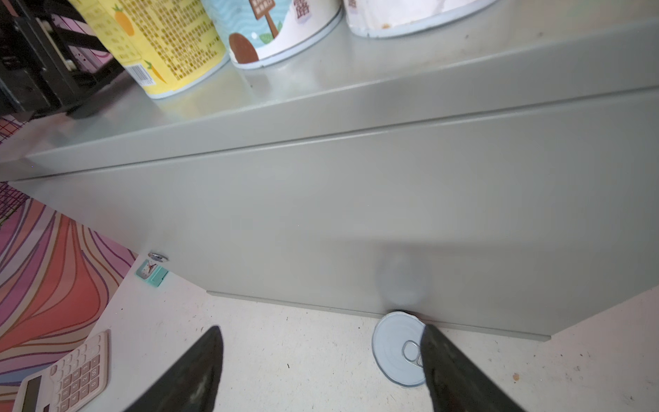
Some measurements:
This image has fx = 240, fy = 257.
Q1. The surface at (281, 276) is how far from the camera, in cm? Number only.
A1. 29.9

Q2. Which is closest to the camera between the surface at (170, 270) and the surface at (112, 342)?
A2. surface at (170, 270)

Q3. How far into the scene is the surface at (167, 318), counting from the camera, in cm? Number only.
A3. 46.9

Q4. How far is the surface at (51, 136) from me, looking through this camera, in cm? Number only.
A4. 17.6

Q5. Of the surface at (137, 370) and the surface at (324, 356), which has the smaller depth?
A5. surface at (324, 356)

